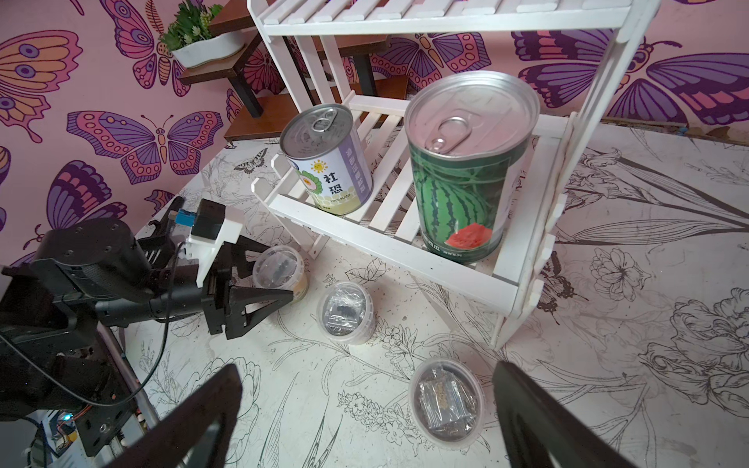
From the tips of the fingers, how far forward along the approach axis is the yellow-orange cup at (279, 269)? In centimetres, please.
25
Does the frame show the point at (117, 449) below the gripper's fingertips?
yes
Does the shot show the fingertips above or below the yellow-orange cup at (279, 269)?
below
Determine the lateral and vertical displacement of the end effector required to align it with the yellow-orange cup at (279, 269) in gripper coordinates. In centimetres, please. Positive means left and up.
[+13, -13]
